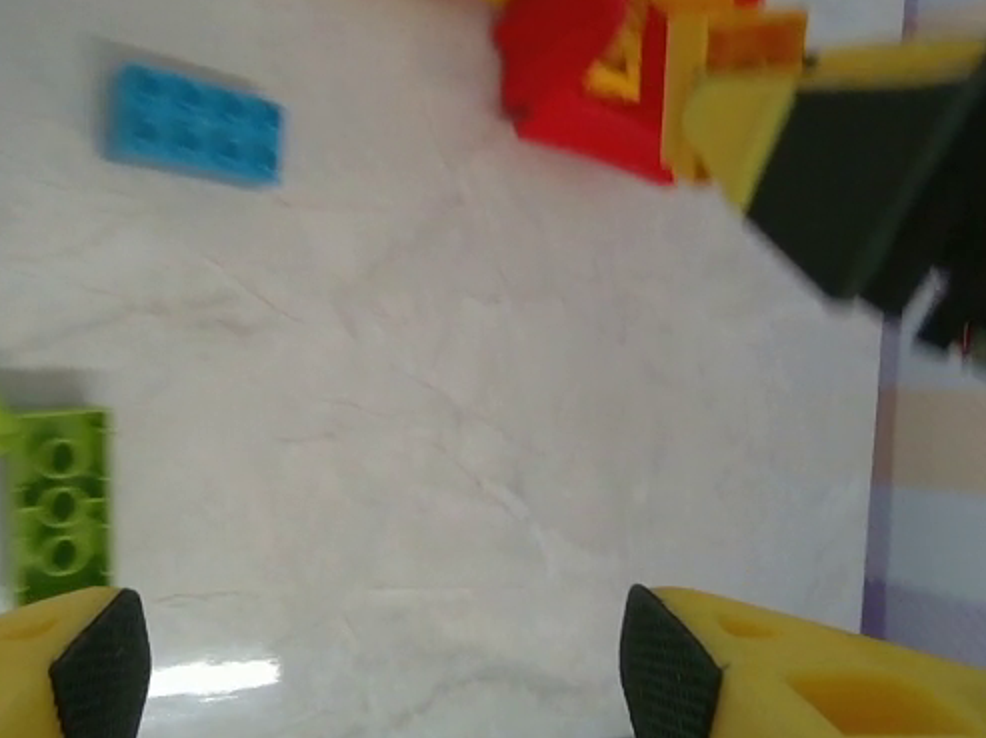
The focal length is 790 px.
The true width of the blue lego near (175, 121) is 0.034 m.
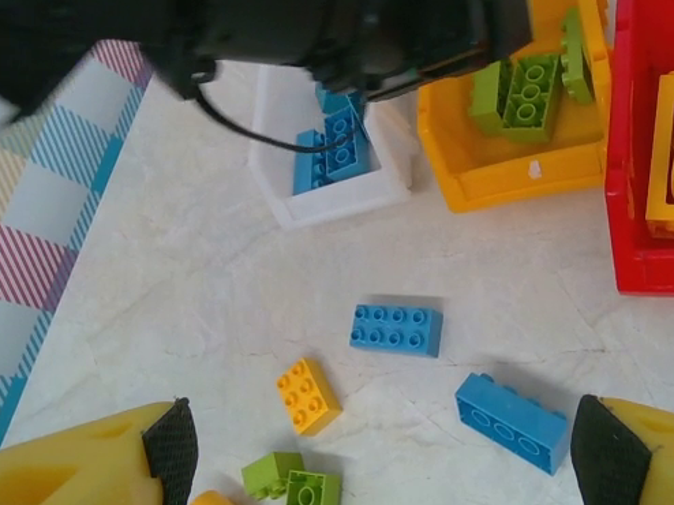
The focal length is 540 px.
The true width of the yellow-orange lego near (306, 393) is 0.034 m.
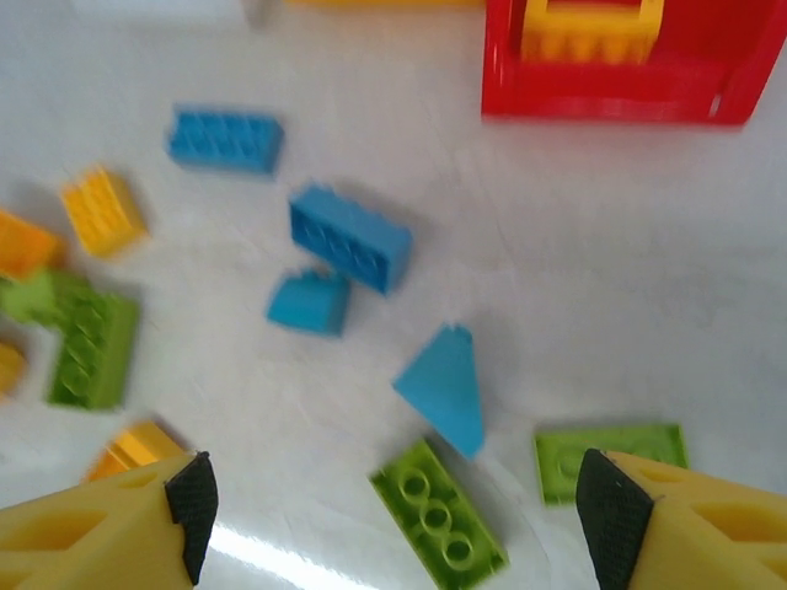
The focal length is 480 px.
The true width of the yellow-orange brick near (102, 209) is 0.036 m.
